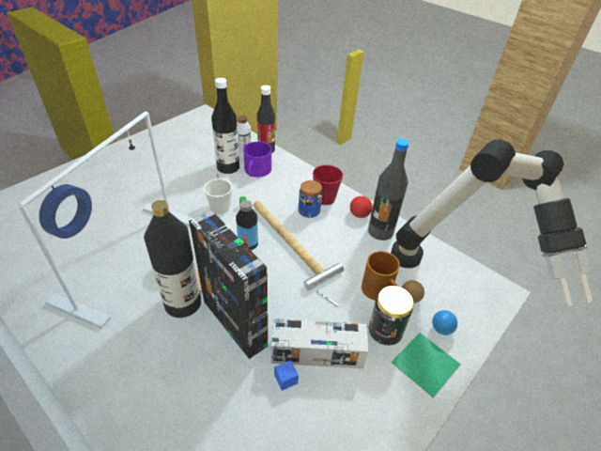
Find the depth of the spot at (373, 337).
A) 515 millimetres
B) 977 millimetres
B)
From this vantage point, how far off is the tile at (425, 364)?
A) 1601 millimetres
B) 944 millimetres
B)
How much more depth does the bottle at (266, 119) have than the box at (319, 343)?
A) 259 millimetres
B) 973 millimetres
C) 502 millimetres
D) 1887 millimetres
C)
How far is the box at (319, 343) from the tile at (425, 364)?
A) 460 millimetres
B) 249 millimetres
B)
What's the camera depth reading for the spot at (555, 204)?
A) 408 millimetres
B) 889 millimetres
B)
Depth comparison between the spot at (461, 225) and the spot at (558, 449): which is farther?
A) the spot at (461, 225)
B) the spot at (558, 449)
A)
If I'm looking through this camera, how far away is the mug at (257, 163)?
A) 1356 millimetres
B) 408 millimetres
C) 2472 millimetres
D) 744 millimetres
A)
